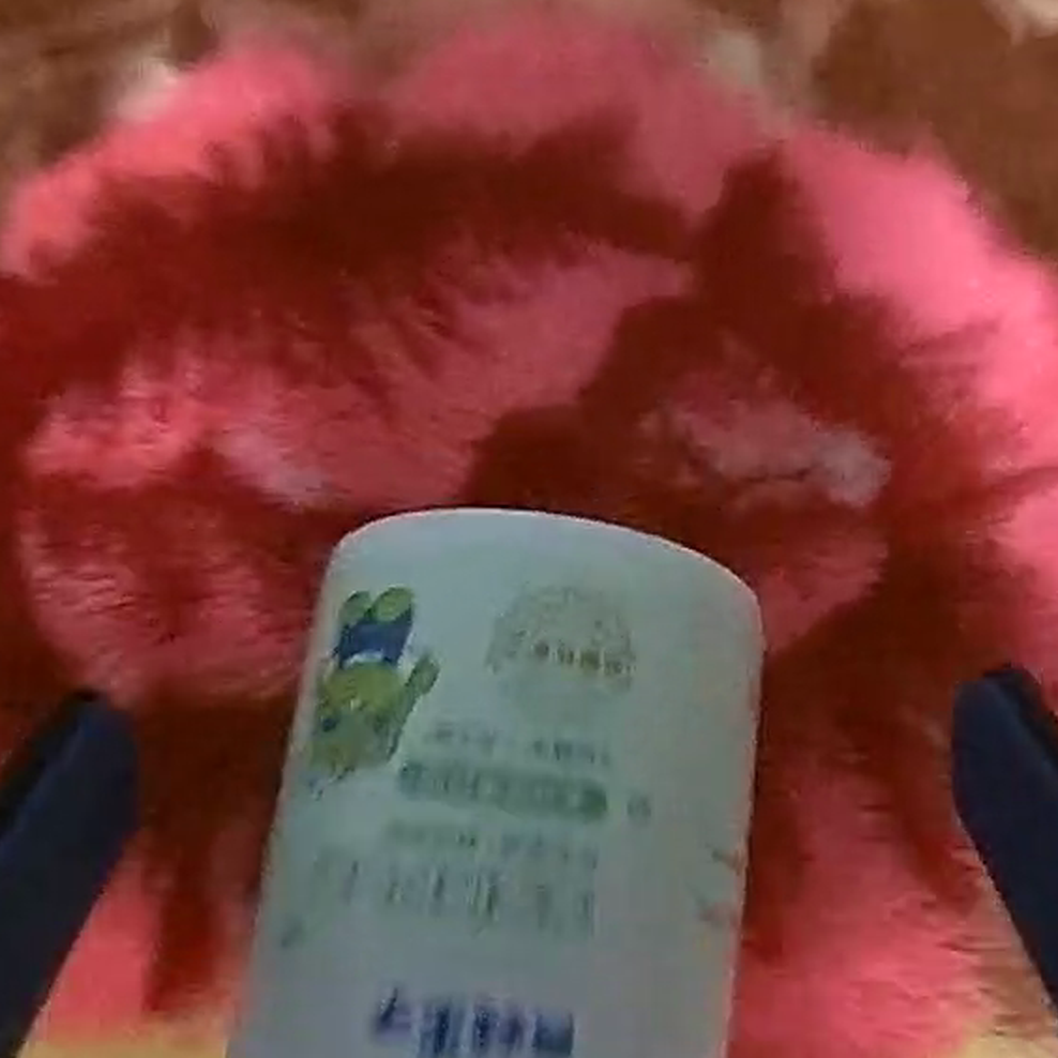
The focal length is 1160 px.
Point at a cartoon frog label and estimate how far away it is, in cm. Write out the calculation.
Position in the image: (376, 698)
Opposite edges: (351, 775), (403, 587)
Apparent size = √((403 − 351)² + (775 − 587)²) = 195 px
Actual size ≈ 1.8 cm
Distance = focal length × actual size / apparent size = 1160 × 1.8 / 195 = 10.7 cm
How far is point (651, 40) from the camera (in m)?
0.195
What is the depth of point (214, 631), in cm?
13.8
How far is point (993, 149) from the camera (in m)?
0.186
